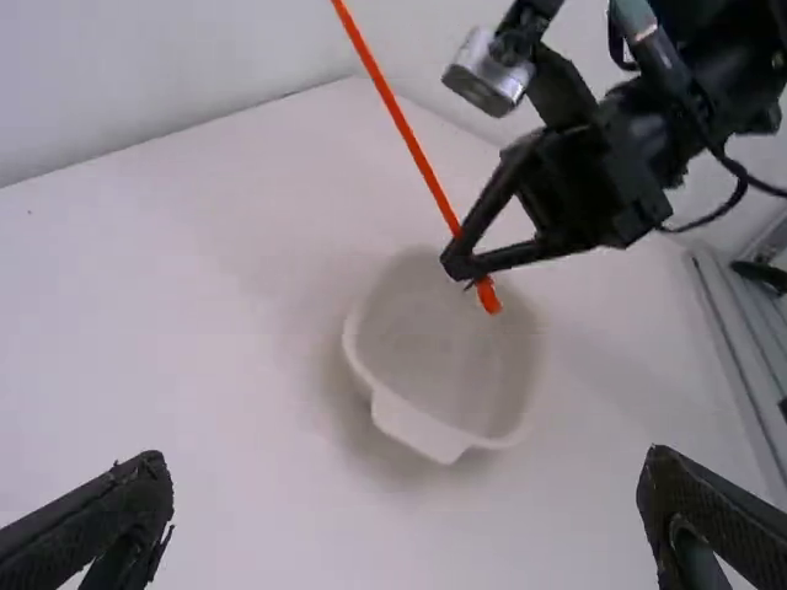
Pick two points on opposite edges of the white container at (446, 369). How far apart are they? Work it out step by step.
Actual span ≈ 14.6 cm
Edge pixels: (348, 316), (532, 399)
Span in the image = √((532 − 348)² + (399 − 316)²) = 202 px
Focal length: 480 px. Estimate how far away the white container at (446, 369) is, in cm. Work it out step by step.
Distance = focal length × actual span / span in the image = 480 × 14.6 / 202 = 34.7 cm
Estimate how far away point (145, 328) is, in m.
0.308
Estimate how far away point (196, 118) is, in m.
0.545
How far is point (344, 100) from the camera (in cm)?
76.5
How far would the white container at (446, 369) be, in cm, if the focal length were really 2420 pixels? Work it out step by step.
Distance = focal length × actual span / span in the image = 2420 × 14.6 / 202 = 174.9 cm
